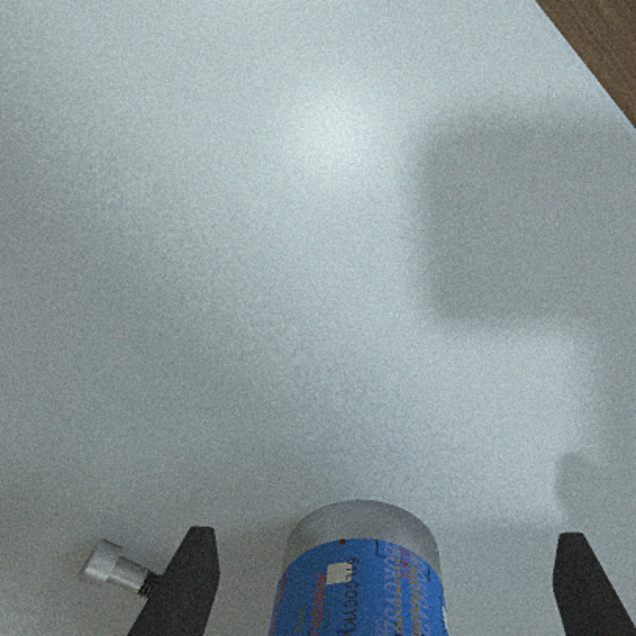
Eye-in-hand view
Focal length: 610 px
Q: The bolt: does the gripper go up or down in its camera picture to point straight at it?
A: down
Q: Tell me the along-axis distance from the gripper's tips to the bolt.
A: approx. 0.041 m
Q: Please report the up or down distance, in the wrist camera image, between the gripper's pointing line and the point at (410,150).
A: 0.071 m up
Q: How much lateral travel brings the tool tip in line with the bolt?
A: 0.079 m left
